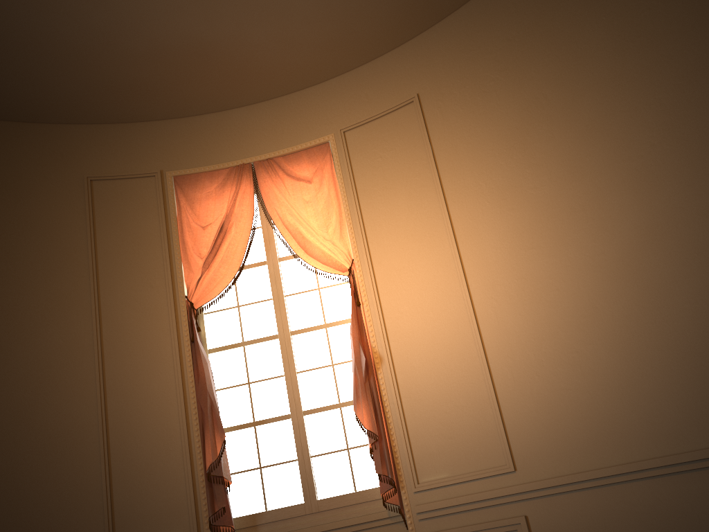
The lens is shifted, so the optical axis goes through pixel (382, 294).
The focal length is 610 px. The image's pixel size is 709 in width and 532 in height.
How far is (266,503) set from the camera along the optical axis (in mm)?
4394

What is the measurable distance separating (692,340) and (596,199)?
1.00m

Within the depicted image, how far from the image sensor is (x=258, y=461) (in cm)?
448

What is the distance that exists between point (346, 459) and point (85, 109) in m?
3.37

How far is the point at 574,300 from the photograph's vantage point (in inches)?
148

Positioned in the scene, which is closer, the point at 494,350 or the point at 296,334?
the point at 494,350

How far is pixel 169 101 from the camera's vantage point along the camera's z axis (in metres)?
4.91

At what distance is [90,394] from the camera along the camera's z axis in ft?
14.0

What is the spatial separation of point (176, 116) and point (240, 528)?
3.30 meters

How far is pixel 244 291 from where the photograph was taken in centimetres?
488

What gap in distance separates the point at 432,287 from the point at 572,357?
3.56 feet

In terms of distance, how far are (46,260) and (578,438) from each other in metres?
3.88

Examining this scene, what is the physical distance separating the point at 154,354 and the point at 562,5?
12.1 ft

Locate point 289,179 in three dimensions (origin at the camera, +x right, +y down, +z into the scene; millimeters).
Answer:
(-747, -920, 4930)

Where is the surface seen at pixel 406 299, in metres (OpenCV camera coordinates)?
(0.17, 0.04, 4.38)

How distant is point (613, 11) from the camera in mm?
3690

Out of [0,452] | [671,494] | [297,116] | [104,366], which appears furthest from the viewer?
[297,116]

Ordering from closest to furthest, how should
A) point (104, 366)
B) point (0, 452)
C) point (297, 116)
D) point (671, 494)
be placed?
point (671, 494) → point (0, 452) → point (104, 366) → point (297, 116)

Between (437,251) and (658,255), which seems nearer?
(658,255)

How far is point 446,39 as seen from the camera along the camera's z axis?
15.1ft

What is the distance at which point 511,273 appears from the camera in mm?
4043

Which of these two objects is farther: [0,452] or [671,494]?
[0,452]

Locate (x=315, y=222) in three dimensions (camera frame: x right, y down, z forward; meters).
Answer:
(-0.53, -0.56, 4.78)
